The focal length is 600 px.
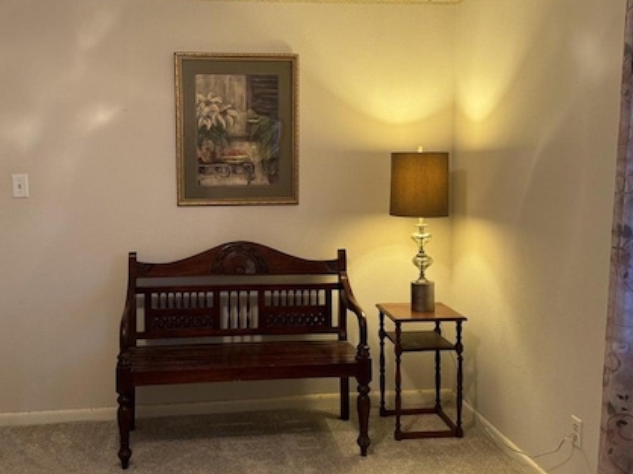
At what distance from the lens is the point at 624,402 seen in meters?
1.94

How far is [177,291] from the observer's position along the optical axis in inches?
120

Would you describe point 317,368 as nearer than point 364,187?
Yes

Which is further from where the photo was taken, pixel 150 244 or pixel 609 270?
pixel 150 244

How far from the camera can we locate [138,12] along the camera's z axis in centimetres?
297

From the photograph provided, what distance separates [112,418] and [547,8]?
284 centimetres

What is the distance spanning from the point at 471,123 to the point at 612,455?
1730 millimetres

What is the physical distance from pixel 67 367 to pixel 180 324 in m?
0.67

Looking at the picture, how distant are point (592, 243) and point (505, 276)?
67 cm

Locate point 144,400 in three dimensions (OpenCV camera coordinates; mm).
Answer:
(-918, 868, 3195)

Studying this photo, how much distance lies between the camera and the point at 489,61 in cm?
294

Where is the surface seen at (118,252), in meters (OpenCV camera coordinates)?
(-1.04, 0.08, 3.09)

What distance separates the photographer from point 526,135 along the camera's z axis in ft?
8.71

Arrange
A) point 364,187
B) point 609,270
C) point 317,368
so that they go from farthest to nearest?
point 364,187
point 317,368
point 609,270

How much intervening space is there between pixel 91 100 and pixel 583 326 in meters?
2.46

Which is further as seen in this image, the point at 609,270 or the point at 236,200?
the point at 236,200

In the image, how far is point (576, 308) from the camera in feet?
7.81

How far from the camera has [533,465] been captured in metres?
2.70

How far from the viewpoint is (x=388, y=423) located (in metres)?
3.20

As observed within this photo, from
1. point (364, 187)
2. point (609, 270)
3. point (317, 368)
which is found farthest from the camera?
point (364, 187)

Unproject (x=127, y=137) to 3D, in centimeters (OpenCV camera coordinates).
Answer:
(-98, -52, 303)

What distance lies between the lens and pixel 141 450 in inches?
112

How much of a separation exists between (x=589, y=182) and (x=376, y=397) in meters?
1.75
